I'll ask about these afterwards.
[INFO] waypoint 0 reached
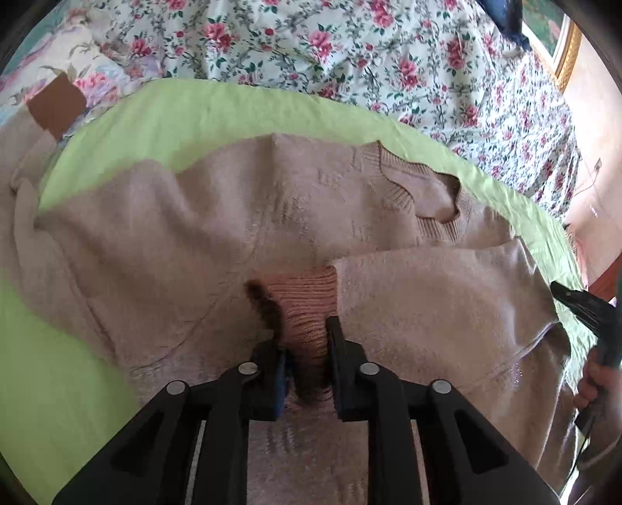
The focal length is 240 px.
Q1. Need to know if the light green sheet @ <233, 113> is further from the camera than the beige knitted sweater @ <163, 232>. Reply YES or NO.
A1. YES

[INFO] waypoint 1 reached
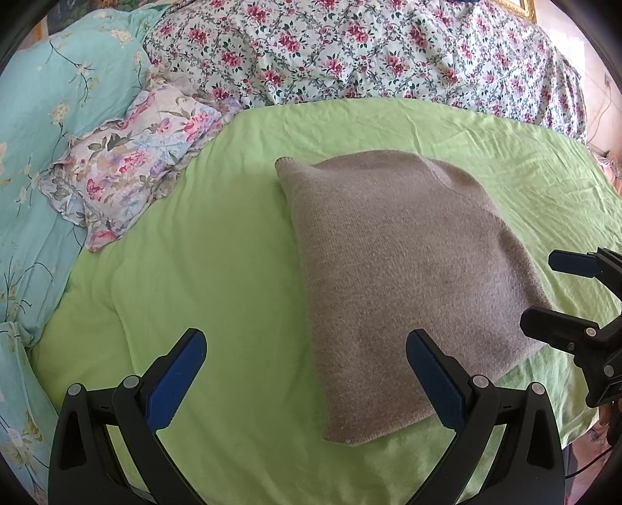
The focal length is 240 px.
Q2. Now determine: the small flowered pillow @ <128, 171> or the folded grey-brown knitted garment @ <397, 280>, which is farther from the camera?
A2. the small flowered pillow

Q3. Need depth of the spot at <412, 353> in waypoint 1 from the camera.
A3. 4.1 inches

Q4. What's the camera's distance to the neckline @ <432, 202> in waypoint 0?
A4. 9.6 inches

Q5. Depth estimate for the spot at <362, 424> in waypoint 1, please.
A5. 5.1 inches

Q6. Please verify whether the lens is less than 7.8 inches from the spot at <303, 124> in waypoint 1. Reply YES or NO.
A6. NO

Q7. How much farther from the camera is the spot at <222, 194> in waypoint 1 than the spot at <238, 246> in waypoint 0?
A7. 8.2 inches

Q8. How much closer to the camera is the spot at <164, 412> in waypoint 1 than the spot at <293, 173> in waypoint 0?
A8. 4.4 inches

